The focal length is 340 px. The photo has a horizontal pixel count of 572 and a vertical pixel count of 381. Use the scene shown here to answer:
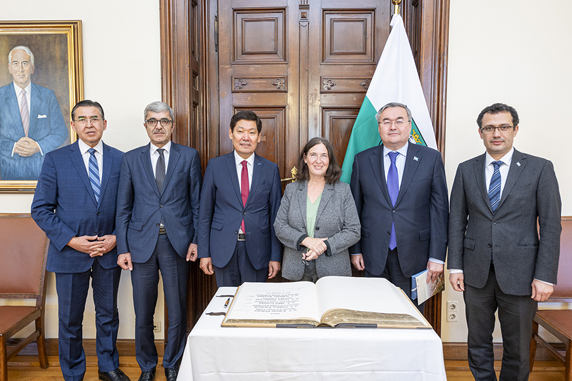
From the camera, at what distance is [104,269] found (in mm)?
2297

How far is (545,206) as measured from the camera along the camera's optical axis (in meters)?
1.80

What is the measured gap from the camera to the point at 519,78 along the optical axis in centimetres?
254

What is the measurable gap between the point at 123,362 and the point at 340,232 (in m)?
2.01

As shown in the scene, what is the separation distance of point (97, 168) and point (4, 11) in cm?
153

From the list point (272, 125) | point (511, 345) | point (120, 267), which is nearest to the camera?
point (511, 345)

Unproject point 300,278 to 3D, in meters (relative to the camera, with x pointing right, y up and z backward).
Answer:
(0.08, -0.51, -2.01)

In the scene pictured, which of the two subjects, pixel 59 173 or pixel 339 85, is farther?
pixel 339 85

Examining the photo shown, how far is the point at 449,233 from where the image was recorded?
6.70 feet

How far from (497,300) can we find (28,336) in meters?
3.17

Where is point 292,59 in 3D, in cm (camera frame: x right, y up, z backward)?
(5, 107, -280)

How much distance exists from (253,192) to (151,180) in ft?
2.16

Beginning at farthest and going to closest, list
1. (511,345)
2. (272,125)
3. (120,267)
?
1. (272,125)
2. (120,267)
3. (511,345)

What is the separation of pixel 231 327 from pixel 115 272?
5.06ft

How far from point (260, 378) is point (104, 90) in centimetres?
243

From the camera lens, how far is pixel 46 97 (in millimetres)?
2619

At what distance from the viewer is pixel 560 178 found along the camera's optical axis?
2574 mm

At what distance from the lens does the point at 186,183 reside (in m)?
2.30

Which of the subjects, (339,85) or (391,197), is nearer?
(391,197)

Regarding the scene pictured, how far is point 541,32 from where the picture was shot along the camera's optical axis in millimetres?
2520

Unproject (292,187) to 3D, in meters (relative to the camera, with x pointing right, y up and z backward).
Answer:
(0.04, 0.02, -2.11)

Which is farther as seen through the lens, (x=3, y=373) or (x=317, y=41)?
(x=317, y=41)

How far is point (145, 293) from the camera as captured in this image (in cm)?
228
